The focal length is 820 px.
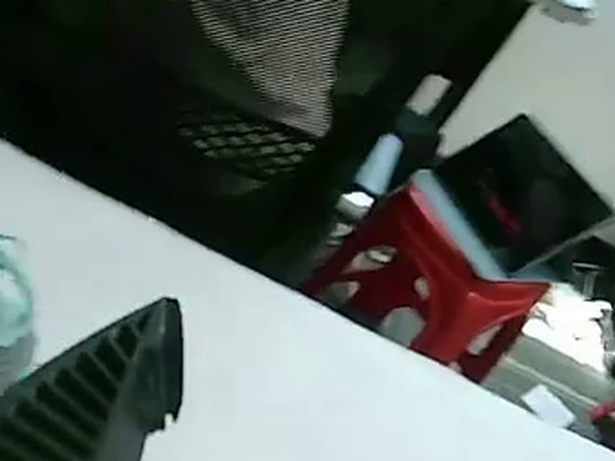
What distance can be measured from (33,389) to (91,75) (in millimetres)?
809

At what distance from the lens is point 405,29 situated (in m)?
0.770

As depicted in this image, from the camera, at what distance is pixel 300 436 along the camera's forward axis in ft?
1.595

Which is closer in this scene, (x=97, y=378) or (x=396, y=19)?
(x=97, y=378)

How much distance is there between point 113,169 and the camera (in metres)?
0.925

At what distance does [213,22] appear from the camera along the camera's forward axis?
80.7cm

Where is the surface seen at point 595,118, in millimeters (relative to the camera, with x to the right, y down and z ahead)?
(705, -276, 2087)

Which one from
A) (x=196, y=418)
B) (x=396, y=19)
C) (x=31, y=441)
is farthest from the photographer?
(x=396, y=19)

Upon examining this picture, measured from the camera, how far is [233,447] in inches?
17.92

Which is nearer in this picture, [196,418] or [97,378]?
[97,378]

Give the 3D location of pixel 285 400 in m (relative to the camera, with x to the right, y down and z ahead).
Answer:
(-0.013, 0.102, 0.499)

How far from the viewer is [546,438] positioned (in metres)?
0.607

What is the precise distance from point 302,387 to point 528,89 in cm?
170.4

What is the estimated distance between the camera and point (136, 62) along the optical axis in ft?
2.786

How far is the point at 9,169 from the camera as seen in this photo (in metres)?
0.511

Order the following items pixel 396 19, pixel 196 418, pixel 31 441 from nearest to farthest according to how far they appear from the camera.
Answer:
1. pixel 31 441
2. pixel 196 418
3. pixel 396 19

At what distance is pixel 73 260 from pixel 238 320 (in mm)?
112

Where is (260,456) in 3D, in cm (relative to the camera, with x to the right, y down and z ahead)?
(-2.7, 12.6, 46.1)

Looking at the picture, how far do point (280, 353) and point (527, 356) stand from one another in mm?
1448

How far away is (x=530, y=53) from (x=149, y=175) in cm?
136.1

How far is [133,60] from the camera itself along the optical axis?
0.850 m

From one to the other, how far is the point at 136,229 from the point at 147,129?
379mm

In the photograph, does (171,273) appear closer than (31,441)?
No
